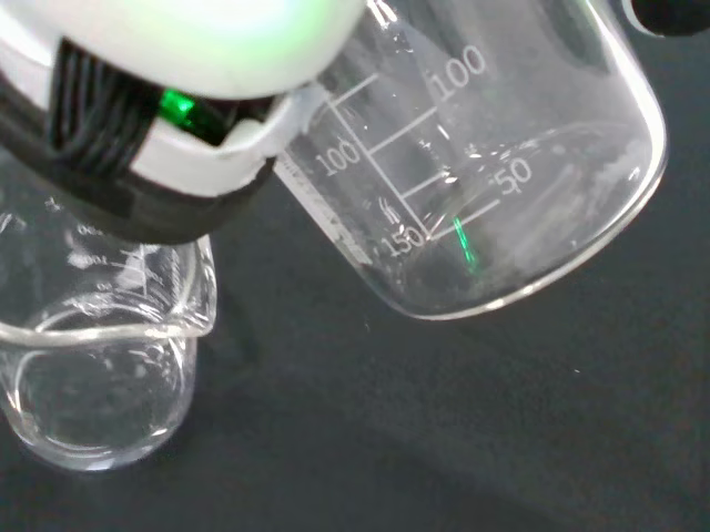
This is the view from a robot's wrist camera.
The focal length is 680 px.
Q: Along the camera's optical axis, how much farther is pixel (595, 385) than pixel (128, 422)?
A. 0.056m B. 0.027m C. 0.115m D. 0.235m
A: A
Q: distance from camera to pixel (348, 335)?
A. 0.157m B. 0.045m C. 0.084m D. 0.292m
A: D
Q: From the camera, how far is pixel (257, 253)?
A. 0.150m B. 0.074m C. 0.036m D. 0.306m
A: D
